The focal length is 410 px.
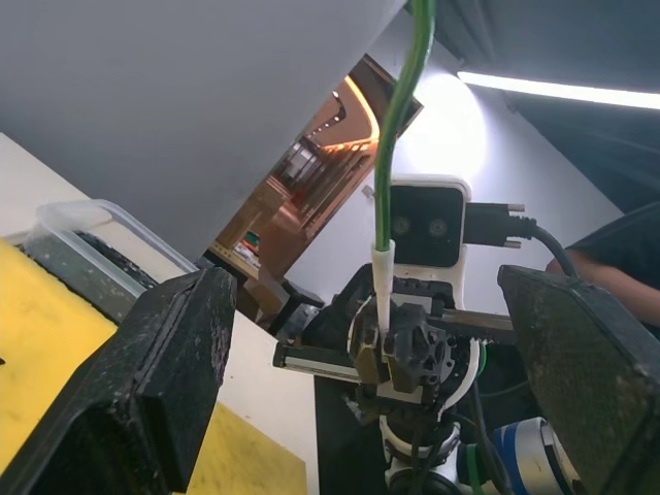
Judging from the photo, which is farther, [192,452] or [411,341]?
[411,341]

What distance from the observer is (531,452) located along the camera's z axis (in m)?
0.30

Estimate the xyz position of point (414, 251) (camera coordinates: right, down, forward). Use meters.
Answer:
(0.041, 0.002, 0.202)

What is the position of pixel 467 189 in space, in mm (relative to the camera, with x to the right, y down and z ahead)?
(64, -27, 189)

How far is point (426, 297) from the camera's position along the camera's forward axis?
0.18m

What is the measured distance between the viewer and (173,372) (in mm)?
62

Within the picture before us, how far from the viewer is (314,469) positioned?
42.8 cm

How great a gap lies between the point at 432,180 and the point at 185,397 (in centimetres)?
15.4

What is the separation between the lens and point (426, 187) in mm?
191

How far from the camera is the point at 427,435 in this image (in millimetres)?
288

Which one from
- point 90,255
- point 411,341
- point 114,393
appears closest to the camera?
point 114,393

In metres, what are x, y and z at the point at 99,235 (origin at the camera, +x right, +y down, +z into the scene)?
(-0.285, -0.014, 0.497)

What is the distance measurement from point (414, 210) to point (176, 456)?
0.15 meters

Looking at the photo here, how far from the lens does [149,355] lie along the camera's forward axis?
0.203 feet

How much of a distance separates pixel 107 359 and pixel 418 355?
0.12 metres

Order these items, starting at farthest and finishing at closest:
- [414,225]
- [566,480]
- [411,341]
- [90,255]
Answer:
[90,255] > [566,480] > [414,225] > [411,341]

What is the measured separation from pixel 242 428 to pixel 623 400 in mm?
380

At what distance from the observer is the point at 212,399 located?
8.3 centimetres

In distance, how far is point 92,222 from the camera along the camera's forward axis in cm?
48.9

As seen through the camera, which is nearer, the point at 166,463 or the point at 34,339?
the point at 166,463

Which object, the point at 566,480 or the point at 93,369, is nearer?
the point at 93,369

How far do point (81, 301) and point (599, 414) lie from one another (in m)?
0.41
